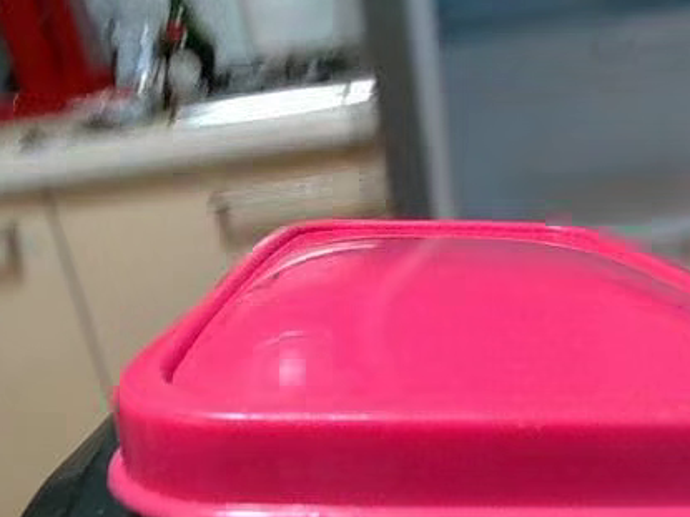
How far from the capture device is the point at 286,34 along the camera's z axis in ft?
3.415

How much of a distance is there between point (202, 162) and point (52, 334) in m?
0.295

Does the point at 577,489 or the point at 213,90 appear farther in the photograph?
the point at 213,90

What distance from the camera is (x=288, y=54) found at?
41.51 inches

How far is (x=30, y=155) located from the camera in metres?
0.812

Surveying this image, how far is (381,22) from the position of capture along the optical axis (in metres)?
0.326

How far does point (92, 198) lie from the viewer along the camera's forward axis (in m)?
0.823

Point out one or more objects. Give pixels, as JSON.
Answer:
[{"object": "lid", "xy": [502, 346]}]

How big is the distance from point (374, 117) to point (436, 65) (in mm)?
40

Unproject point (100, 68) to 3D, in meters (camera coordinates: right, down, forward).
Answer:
(-0.403, -0.313, 1.151)

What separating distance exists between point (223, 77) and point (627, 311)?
1.049 meters

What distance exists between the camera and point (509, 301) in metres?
0.072

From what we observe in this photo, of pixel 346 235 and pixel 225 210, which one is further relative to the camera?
pixel 225 210

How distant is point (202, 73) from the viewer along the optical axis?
3.796ft

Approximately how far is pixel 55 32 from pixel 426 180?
913 millimetres

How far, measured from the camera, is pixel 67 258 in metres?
0.842

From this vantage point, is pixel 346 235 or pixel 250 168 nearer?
pixel 346 235

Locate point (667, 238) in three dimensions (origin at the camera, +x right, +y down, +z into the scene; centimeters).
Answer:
(22.0, -1.4, 44.6)
